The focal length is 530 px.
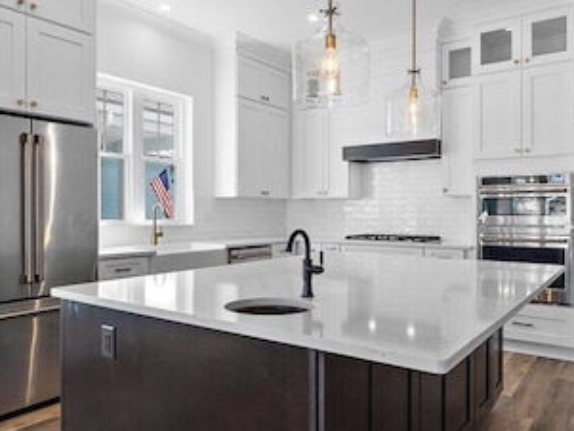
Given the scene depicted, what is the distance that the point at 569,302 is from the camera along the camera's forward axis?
4.14 metres

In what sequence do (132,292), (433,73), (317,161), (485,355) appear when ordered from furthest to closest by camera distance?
(317,161)
(433,73)
(485,355)
(132,292)

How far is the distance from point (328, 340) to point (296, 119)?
510 centimetres

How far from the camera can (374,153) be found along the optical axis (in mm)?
5334

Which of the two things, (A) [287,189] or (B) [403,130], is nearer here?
(B) [403,130]

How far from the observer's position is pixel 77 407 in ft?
6.58

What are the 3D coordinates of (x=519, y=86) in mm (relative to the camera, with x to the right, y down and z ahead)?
(1940, -1063, 4465)

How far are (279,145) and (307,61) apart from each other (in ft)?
11.9

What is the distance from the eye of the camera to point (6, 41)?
312 centimetres

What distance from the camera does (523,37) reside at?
4464 millimetres

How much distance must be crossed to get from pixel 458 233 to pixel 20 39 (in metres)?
4.07

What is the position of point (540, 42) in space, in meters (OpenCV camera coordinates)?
(2.08, -1.41, 4.41)

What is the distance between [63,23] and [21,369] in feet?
7.00

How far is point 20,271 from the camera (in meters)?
3.11

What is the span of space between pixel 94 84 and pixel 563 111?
3.54 meters

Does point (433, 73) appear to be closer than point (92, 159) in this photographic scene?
No

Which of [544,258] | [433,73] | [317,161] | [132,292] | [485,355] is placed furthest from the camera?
[317,161]

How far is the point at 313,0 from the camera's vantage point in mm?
4547

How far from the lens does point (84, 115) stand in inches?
139

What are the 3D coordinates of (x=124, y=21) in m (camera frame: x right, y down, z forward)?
(-1.39, -1.66, 4.68)

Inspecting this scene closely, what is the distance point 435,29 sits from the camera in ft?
16.3

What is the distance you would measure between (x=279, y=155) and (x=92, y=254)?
2.88 meters

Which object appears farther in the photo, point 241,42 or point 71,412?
point 241,42
